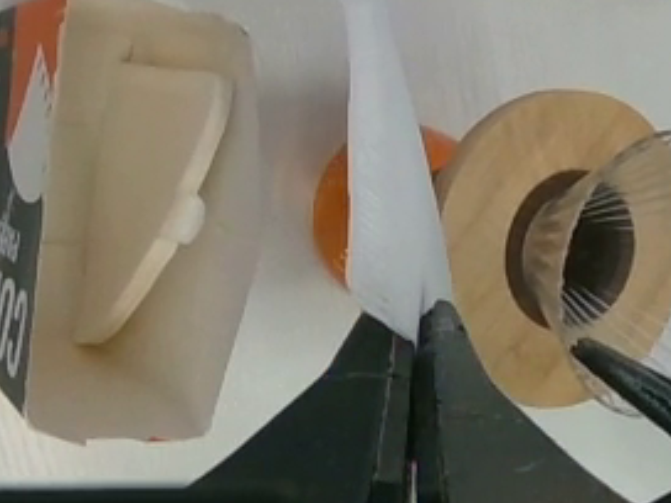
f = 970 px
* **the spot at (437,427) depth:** 0.094 meters.
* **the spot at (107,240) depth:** 0.311 meters.
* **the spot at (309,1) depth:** 0.444 meters.
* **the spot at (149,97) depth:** 0.308 meters.
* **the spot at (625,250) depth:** 0.366 meters.
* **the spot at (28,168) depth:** 0.307 meters.
